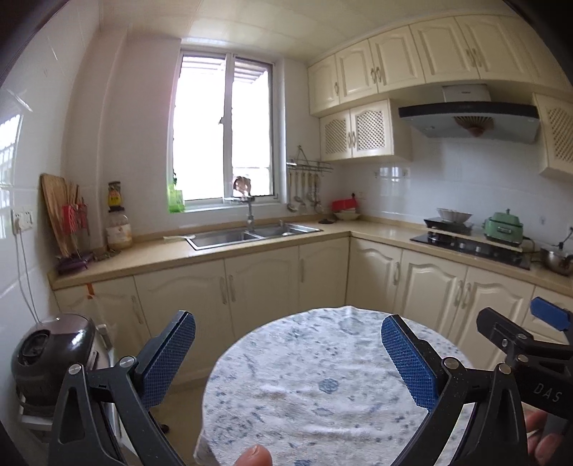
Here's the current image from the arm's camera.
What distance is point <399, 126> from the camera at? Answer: It's 1.348 metres away.
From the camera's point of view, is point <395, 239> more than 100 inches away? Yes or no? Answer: no
